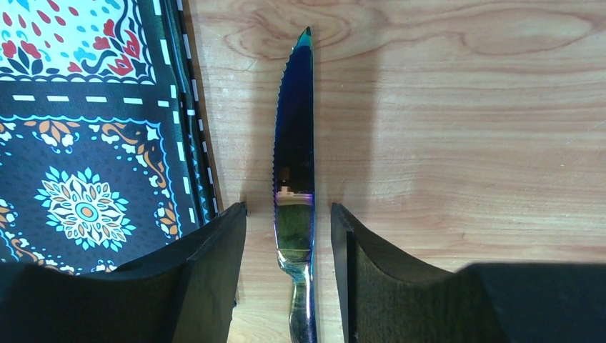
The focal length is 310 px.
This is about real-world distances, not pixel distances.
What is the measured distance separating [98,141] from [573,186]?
214 millimetres

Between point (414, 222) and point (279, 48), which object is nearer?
point (279, 48)

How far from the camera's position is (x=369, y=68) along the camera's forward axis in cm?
11.7

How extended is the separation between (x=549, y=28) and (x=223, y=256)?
0.139 m

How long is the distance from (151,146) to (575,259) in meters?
0.218

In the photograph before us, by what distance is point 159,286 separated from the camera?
0.058 metres

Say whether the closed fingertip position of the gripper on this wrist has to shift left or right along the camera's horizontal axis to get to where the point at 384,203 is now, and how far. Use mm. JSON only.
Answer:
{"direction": "right", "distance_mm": 46}

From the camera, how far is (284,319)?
0.195m

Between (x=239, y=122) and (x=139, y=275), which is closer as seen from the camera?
(x=139, y=275)

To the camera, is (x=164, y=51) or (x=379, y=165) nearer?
(x=164, y=51)

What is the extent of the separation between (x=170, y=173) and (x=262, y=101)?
0.051 meters

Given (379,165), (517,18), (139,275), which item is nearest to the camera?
(139,275)

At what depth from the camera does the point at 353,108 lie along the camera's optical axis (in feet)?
0.409

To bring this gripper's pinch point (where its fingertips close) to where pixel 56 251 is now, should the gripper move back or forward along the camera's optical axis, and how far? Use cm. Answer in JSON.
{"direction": "forward", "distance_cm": 1.9}

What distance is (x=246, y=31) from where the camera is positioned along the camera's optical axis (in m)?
0.112

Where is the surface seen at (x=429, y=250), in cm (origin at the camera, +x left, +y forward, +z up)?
(-6.8, 16.1, -4.3)

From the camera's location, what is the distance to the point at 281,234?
14.5 centimetres

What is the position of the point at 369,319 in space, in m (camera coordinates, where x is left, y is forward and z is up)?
(-0.016, 0.068, -0.034)

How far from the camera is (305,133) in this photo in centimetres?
12.5

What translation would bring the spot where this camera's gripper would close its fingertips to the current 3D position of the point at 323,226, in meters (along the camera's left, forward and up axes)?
(-0.018, 0.007, -0.009)

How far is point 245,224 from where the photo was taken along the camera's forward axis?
0.145m

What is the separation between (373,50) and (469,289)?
0.322 feet

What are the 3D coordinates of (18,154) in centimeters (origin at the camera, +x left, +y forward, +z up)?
(12.9, 13.9, 0.7)

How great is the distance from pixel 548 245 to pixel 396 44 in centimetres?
13.3

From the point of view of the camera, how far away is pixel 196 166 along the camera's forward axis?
0.133 m

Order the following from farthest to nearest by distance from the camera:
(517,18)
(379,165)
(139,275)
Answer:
(379,165) → (517,18) → (139,275)

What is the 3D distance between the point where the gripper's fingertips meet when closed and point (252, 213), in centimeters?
1.8
